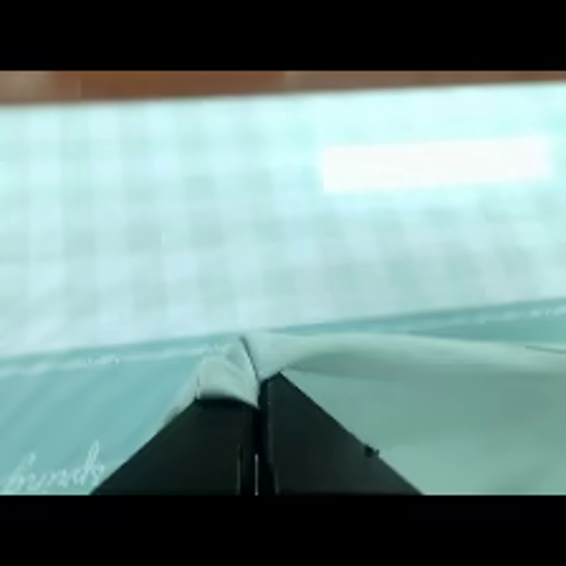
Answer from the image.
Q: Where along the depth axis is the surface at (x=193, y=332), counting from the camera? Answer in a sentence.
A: It's 67.8 cm away.
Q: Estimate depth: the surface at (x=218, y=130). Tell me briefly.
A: Around 82.1 cm.
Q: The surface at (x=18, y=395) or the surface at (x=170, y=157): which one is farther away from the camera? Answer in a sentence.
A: It would be the surface at (x=170, y=157).
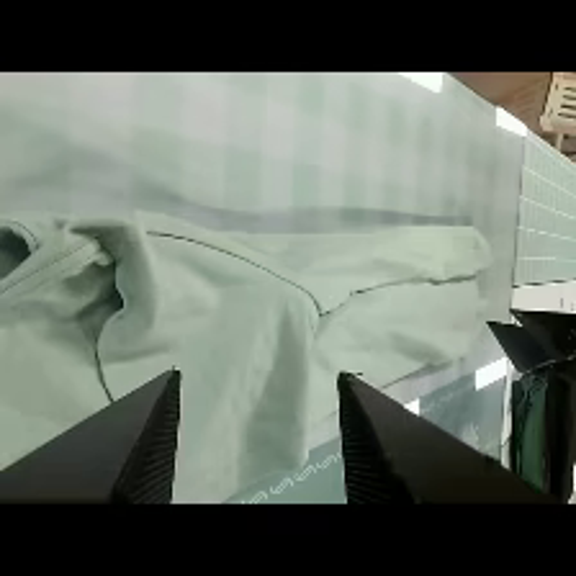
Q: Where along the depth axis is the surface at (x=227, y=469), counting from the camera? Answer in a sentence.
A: It's 42.6 cm away.
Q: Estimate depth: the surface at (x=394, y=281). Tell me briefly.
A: Around 61.4 cm.
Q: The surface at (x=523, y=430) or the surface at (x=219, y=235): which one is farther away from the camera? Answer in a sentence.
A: It would be the surface at (x=523, y=430).
